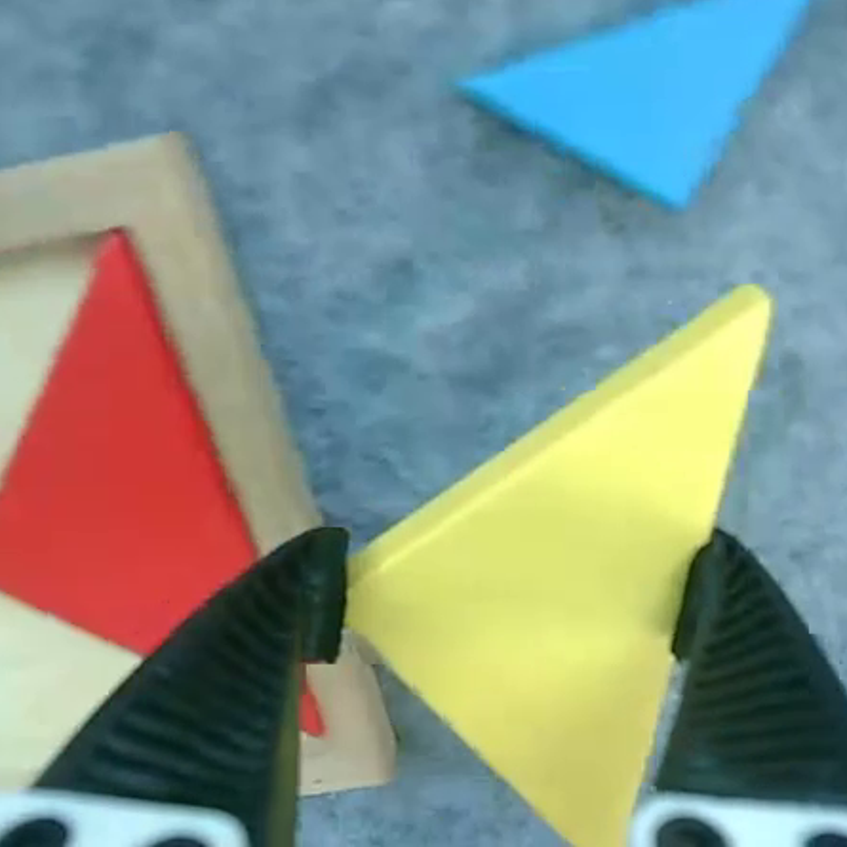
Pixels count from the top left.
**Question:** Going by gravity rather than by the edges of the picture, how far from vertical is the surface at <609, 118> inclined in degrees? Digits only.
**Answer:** 88

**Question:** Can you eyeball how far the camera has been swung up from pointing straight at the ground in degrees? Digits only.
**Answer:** 27

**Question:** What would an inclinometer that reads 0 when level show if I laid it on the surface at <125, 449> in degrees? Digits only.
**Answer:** 1

